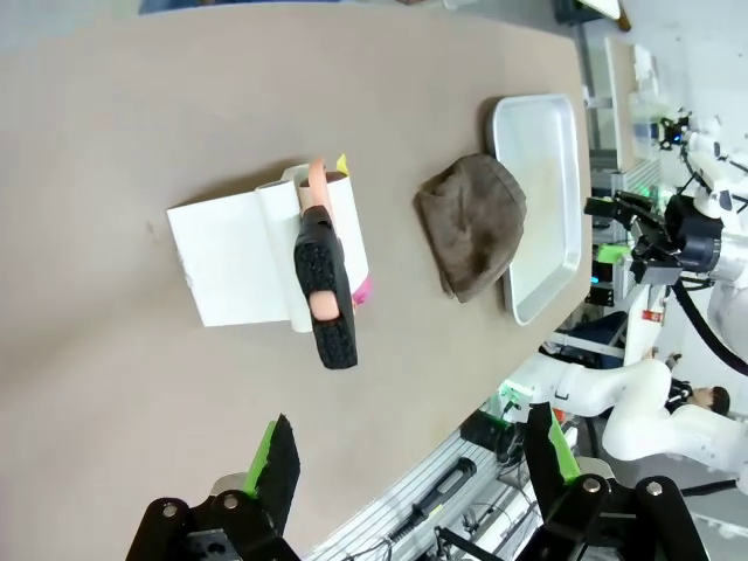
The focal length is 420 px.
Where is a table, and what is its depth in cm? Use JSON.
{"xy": [116, 116], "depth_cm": 25.8}
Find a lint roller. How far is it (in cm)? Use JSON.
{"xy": [321, 282], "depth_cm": 22.3}
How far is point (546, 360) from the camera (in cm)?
93.7
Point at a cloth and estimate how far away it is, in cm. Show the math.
Pixel: (472, 222)
Endpoints: (456, 160), (496, 280)
Apparent size = sqrt((496 - 456)^2 + (280 - 160)^2) = 126 px
True size ≈ 16.4 cm
Distance = focal length * true size / apparent size = 420 * 16.4 / 126 = 54.7 cm
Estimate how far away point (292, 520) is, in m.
0.44
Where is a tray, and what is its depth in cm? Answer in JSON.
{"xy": [544, 175], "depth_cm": 68.9}
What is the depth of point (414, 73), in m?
0.45
